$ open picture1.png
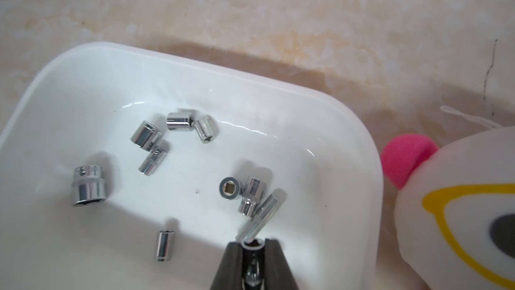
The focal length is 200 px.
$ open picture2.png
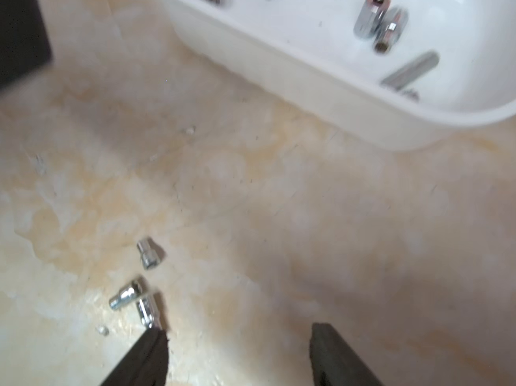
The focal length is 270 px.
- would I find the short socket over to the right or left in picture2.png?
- right
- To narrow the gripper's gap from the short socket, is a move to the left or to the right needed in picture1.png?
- left
